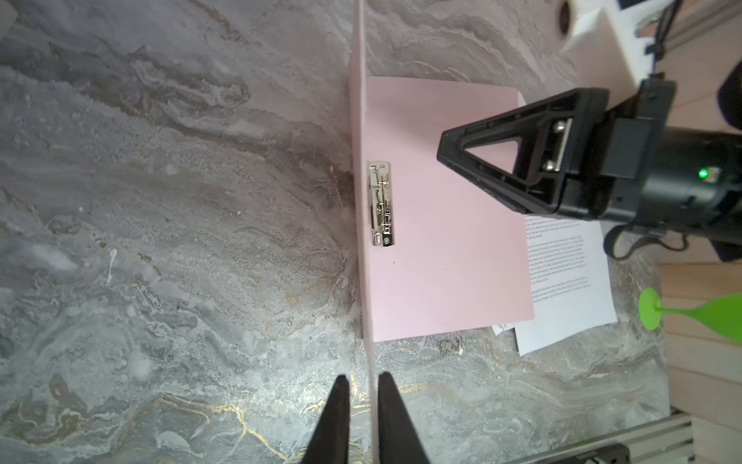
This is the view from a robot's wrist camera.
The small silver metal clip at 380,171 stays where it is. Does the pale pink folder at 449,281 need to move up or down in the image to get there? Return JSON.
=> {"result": "up"}
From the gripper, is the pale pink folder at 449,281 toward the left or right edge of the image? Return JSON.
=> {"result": "right"}
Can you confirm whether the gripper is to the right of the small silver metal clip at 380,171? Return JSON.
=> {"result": false}
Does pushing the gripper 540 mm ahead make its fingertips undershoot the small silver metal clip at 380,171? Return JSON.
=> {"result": false}
